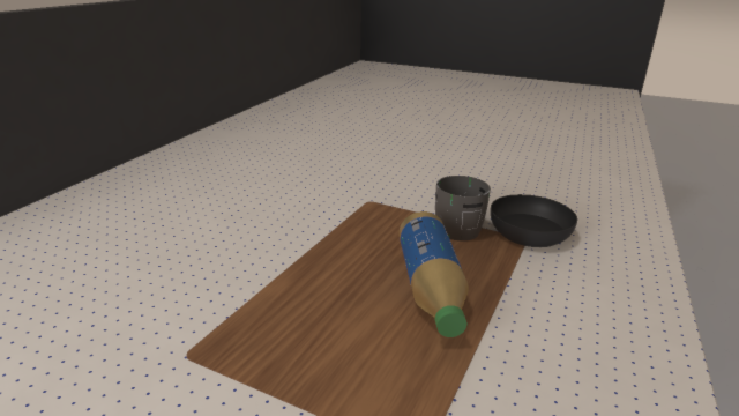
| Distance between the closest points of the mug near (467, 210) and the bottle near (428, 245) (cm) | 3.2 |
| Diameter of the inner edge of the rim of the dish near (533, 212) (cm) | 11.8 |
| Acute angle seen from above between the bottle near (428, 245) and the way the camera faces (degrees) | 5 |
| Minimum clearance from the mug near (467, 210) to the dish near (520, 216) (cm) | 0.9 |
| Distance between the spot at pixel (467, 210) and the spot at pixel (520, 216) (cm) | 13.3 |
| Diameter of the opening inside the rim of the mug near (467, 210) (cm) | 7.1 |
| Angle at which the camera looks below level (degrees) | 26 |
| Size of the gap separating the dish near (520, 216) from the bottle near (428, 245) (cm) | 8.9 |
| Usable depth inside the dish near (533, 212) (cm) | 2.7 |
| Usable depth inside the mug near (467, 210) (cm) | 6.9 |
